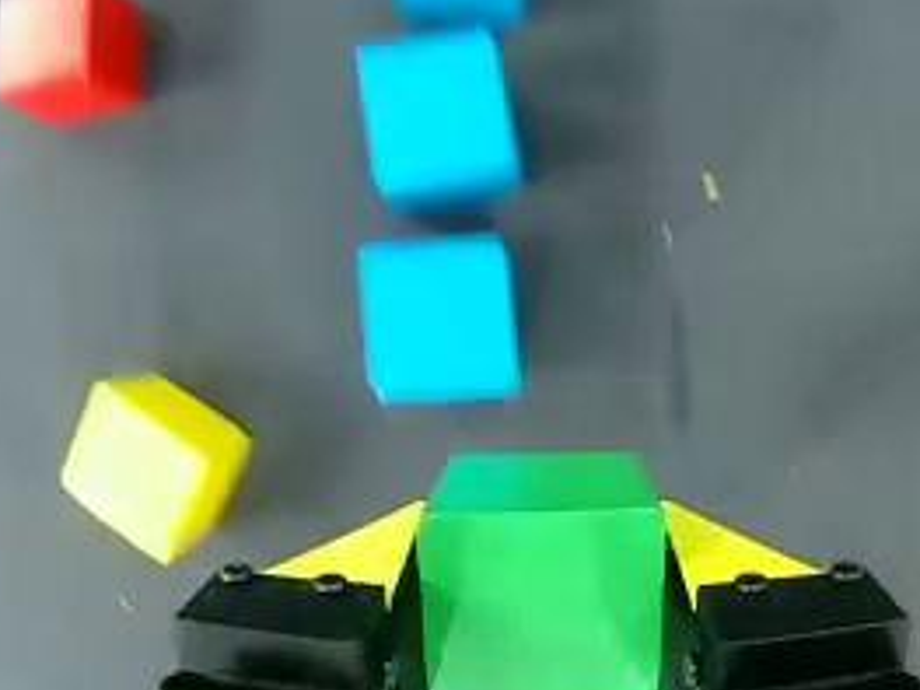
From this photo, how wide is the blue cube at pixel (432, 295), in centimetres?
Something like 3.0 centimetres.
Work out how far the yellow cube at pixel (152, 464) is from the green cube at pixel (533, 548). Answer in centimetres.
The distance is about 10.5 centimetres.
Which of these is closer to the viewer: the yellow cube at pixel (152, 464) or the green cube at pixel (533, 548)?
The green cube is the nearer one.
